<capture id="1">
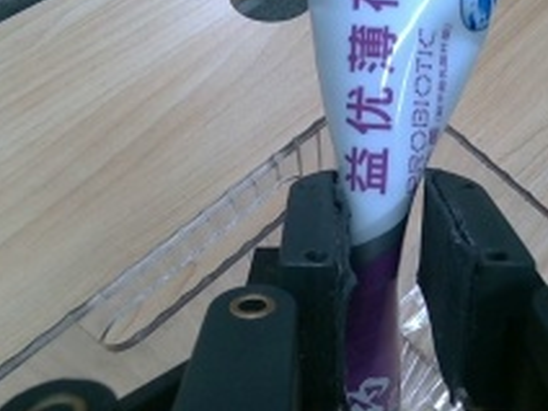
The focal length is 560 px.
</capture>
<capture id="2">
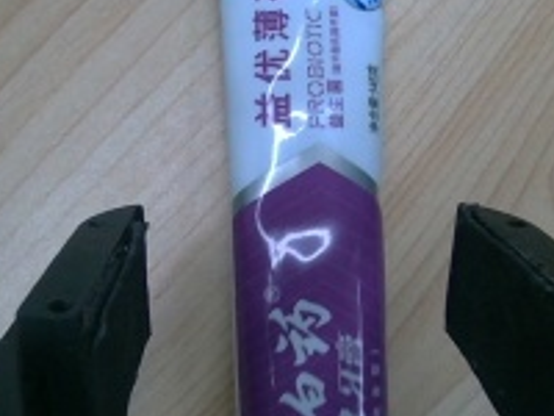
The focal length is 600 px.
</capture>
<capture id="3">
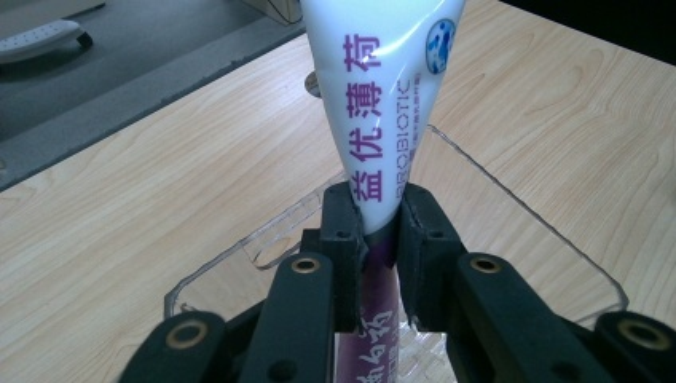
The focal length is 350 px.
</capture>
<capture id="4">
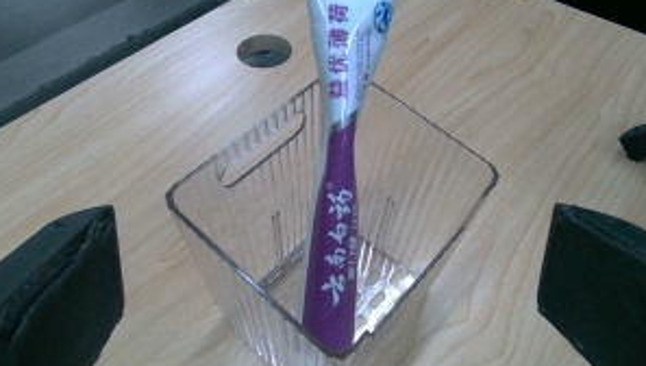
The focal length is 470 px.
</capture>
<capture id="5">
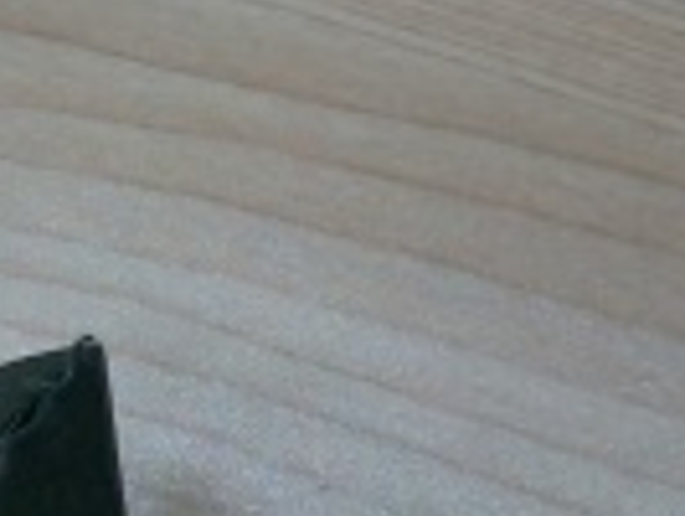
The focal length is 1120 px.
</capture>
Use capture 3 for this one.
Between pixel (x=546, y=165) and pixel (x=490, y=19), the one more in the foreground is pixel (x=546, y=165).
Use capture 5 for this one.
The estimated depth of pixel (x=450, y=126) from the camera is 12.0 centimetres.
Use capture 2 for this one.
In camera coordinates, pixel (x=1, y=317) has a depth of 14.1 centimetres.
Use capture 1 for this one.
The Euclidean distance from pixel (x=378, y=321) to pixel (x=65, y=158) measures 21.0 centimetres.
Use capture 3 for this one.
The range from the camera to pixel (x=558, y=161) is 26.6 centimetres.
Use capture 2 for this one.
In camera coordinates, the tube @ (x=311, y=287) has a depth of 12.9 centimetres.
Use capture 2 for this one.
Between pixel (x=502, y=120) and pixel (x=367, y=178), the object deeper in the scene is pixel (x=502, y=120).
